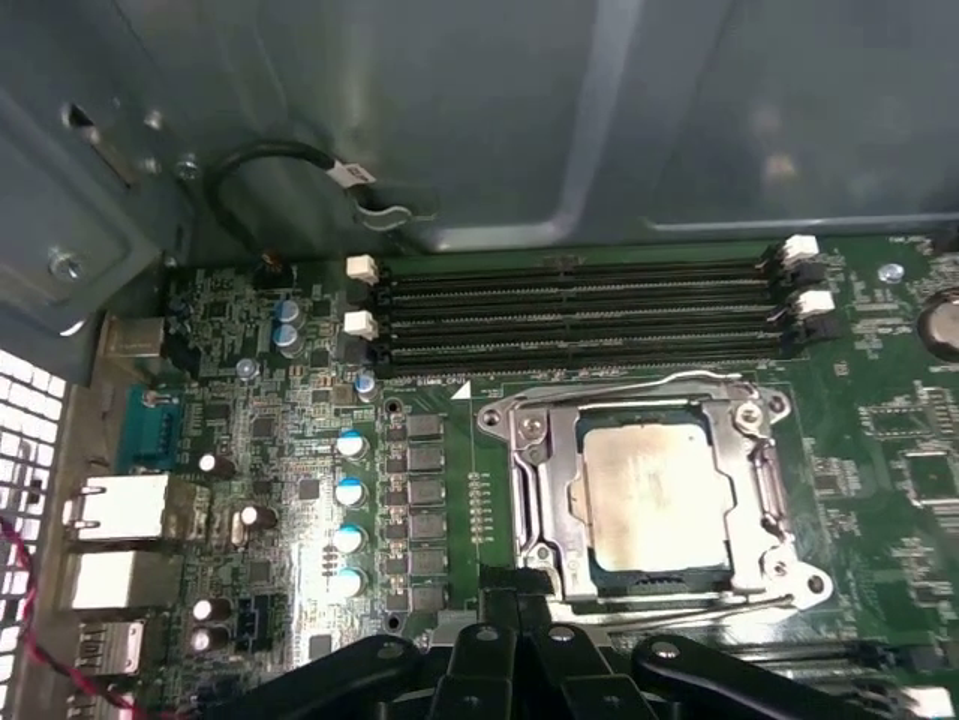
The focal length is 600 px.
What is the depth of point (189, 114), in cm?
15.3
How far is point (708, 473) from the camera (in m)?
0.183
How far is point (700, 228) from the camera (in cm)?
21.4
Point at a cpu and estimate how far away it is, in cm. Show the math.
Position in the image: (655, 492)
Edge pixels: (569, 502), (731, 493)
Span in pixels = √((731 - 569)² + (502 - 493)²) = 162 px
Actual span ≈ 5.0 cm
Depth = focal length × actual span / span in pixels = 600 × 5.0 / 162 = 18.5 cm
